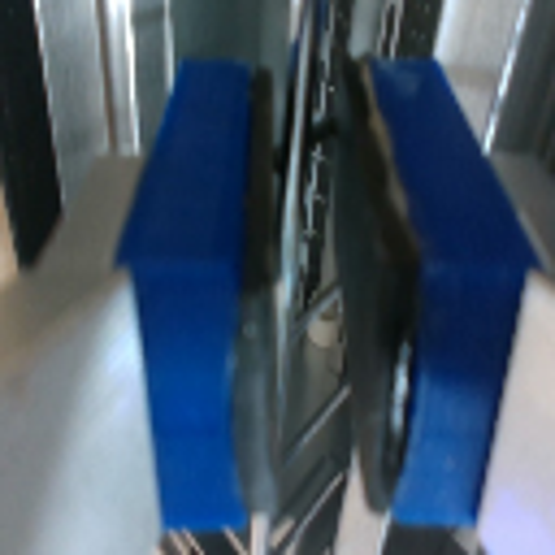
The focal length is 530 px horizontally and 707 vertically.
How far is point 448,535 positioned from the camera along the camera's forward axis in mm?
197

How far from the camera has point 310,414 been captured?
223 millimetres

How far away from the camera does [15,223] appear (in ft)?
0.430

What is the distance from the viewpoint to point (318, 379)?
23.4cm

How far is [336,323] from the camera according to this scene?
0.237m

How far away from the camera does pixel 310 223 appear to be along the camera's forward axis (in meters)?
0.222
